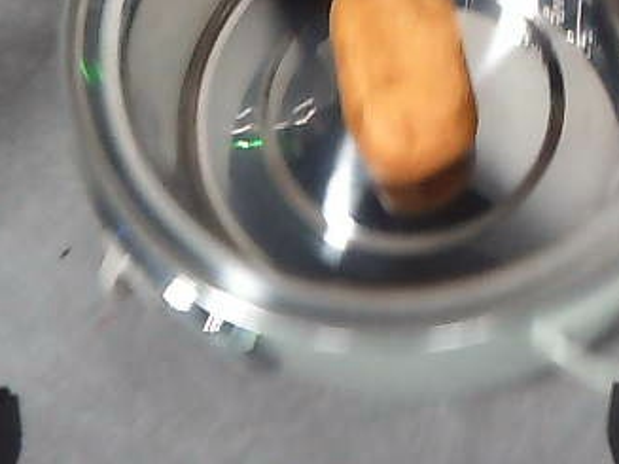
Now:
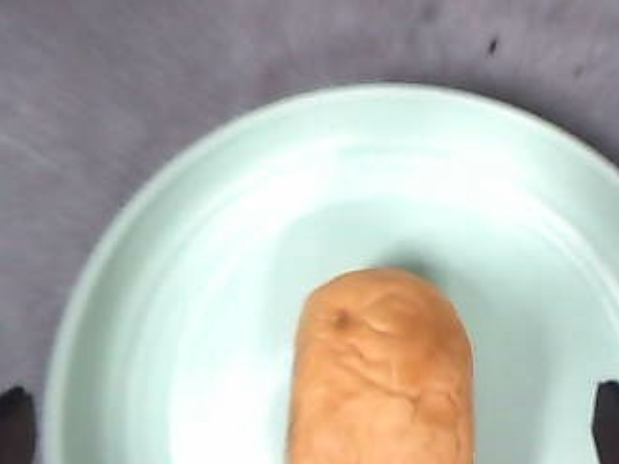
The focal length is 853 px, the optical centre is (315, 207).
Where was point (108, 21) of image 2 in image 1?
[337, 423]
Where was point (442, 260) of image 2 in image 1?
out of view
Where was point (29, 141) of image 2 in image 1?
out of view
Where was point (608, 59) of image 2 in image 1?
out of view
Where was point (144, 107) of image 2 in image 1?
out of view
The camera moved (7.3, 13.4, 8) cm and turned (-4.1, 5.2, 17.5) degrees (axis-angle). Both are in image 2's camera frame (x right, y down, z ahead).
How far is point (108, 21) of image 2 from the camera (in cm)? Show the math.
Match in image 1: (337, 423)
Lens distortion: small
With the camera's turn undone = (337, 423) rotated by (4.1, -5.2, -17.5) degrees = (315, 355)
Parallax in y = 355 - 21 = 334 px
Pixels from centre = 355 - 207 = 148 px
Depth = (focal length * move down - pixels from centre * move ahead) / parallax = (853 * 13.4 - 148 * 8) / 334 = (11430.2 - 1184) / 334 = 10246.2 / 334 = 30.7 cm
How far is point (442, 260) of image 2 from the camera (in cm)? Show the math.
Match in image 1: out of view, so can't triangulate
Depth ≈ 26.8 cm
